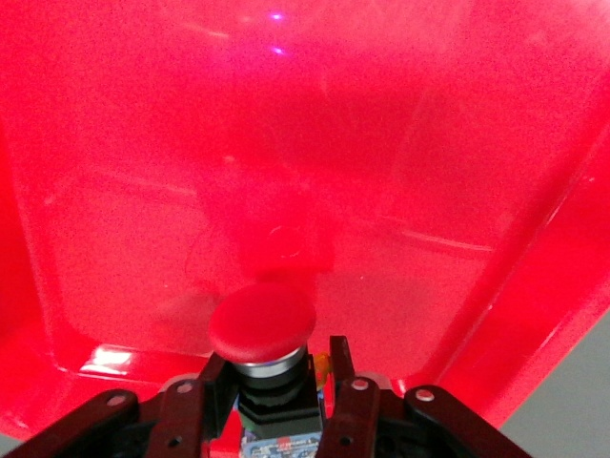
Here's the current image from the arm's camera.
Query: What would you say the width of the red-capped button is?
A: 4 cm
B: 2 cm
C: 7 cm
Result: A
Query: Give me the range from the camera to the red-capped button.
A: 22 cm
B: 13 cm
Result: B
